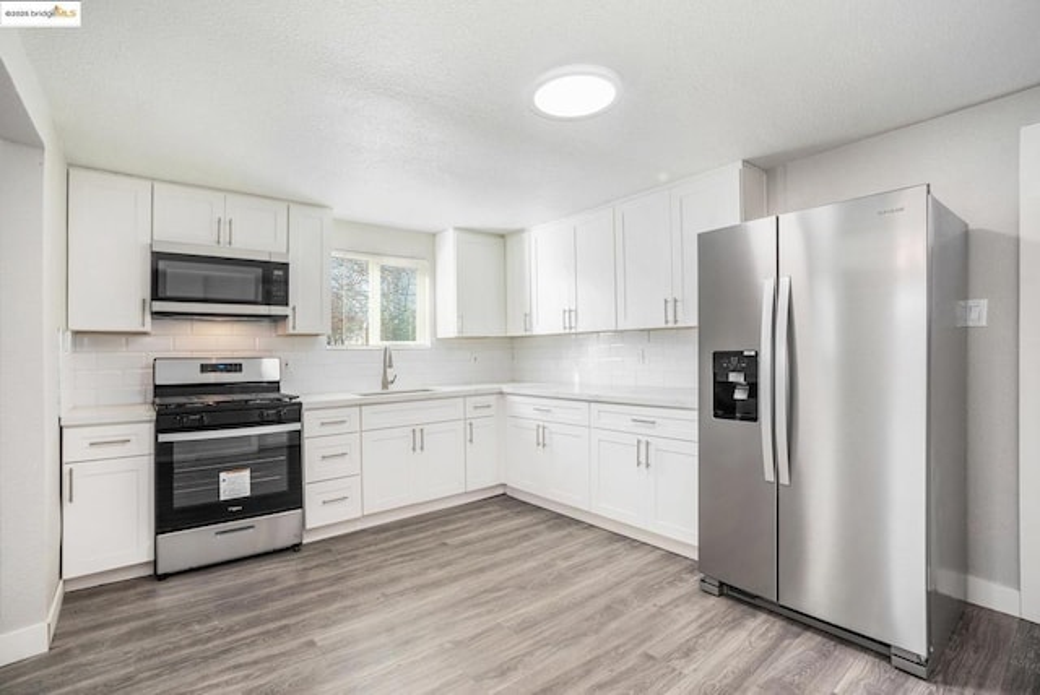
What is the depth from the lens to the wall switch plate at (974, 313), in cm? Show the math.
Edges: (955, 312), (988, 312)
True span across the view: about 15.4 cm
Span in the image = 988 - 955 = 33 px
Focal length: about 520 px
Depth = focal length * true span / span in the image = 520 * 15.4 / 33 = 242.7 cm
